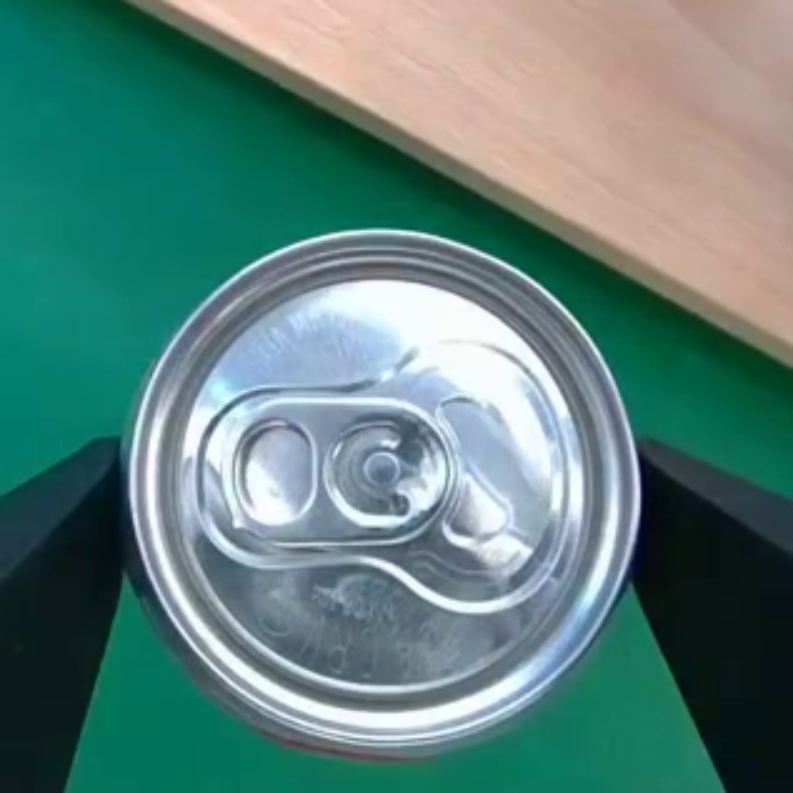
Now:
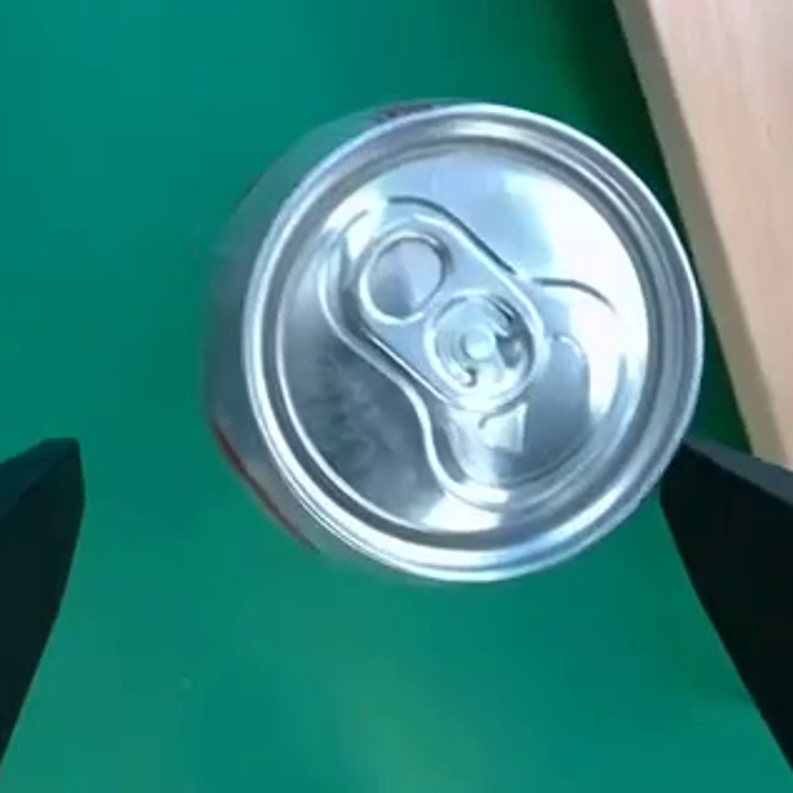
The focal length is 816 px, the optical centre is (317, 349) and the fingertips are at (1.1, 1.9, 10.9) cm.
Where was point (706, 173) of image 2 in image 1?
[482, 169]
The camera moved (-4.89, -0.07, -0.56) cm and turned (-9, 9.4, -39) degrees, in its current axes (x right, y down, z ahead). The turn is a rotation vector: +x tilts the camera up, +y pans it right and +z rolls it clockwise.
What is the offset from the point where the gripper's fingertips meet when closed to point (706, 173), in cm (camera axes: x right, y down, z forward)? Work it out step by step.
In image 1: (482, 169)
Lens distortion: small
Without the rotation = (482, 169) rotated by (9, -9.4, 39) degrees = (477, 150)
Disparity in x = 477 − 706 = -229 px
Pixels from centre = 477 − 317 = 160 px
Depth = (focal length × move right − pixels from centre × move ahead) ÷ disparity = (816 × (-4.89) − 160 × (-0.56)) ÷ (-229) = (-3990.24 − (-89.6)) ÷ (-229) = -3900.64 ÷ (-229) = 17.0 cm
Right of the camera = (x − centre x) × depth ÷ focal length = (706 − 317) × 17.0 ÷ 816 = 8.1 cm
Down from the camera = (y − centre y) × depth ÷ focal length = (173 − 349) × 17.0 ÷ 816 = -3.7 cm
From the fingertips = (right, down, depth) − fingertips = (8.1, -3.7, 17.0) − (1.1, 1.9, 10.9) = (7.0, -5.6, 6.1) cm
Between the fingers? no
